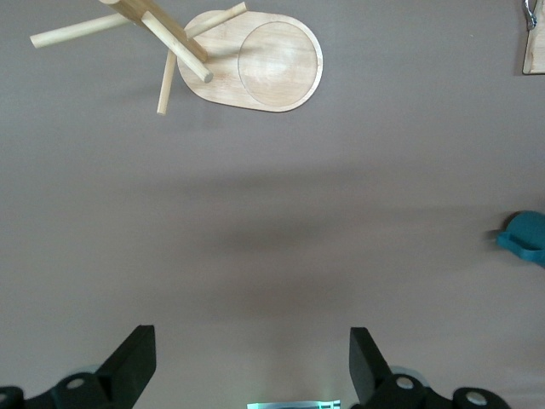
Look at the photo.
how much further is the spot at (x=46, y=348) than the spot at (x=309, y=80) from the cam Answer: 6 inches
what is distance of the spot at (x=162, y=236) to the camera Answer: 23 inches
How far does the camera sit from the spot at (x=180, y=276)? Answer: 24 inches
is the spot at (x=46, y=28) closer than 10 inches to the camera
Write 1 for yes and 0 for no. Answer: 0
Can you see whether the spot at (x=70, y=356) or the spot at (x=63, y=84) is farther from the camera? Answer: the spot at (x=70, y=356)
